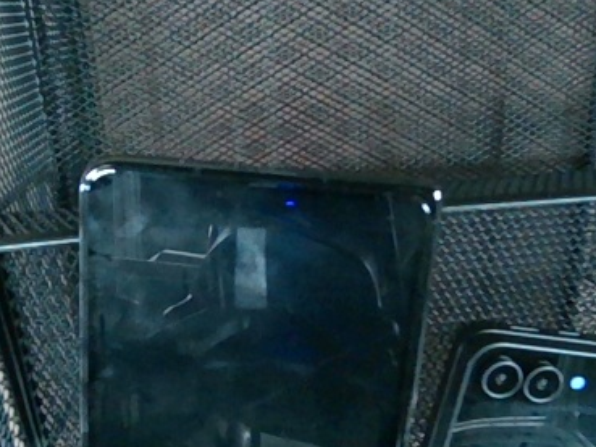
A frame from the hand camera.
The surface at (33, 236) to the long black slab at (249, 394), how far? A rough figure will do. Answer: about 6 cm
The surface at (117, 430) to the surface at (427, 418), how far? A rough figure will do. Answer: about 10 cm
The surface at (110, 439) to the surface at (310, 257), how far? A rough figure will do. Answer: about 6 cm
